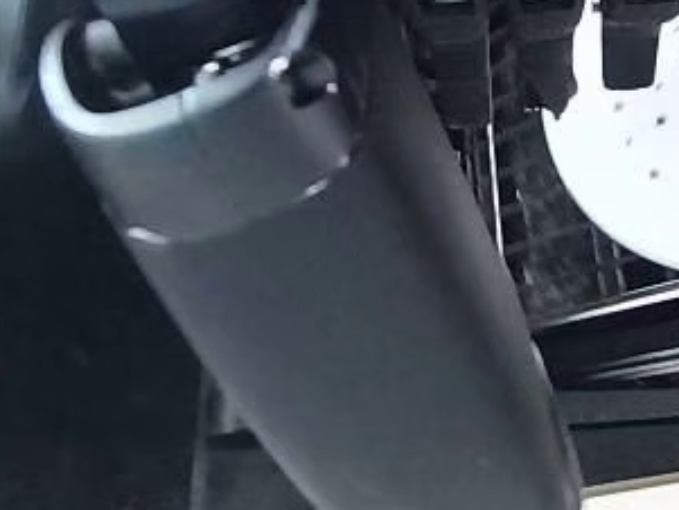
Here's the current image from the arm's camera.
what depth is the surface at 542,377 at
[inches] Digits only. 3.9
Please determine whether the surface at 179,118 is closer to the camera than the surface at 104,244. yes
What distance is the surface at 150,308 from the camera at, in inches? Digits only. 7.2
